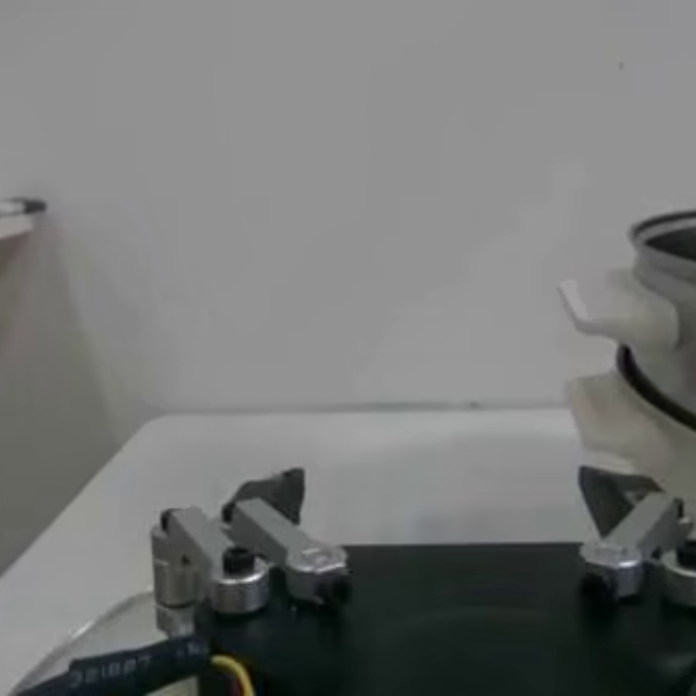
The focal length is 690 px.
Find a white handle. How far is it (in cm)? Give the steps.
Location: (617, 311)
Opposite edges: (567, 310), (674, 310)
Size in pixels = 674 − 567 = 107 px
Actual size ≈ 4.8 cm
Distance from the camera = focal length × actual size ÷ size in pixels = 690 × 4.8 ÷ 107 = 31.0 cm
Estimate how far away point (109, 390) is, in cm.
70.5
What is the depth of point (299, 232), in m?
0.655
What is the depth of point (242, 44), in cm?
61.2
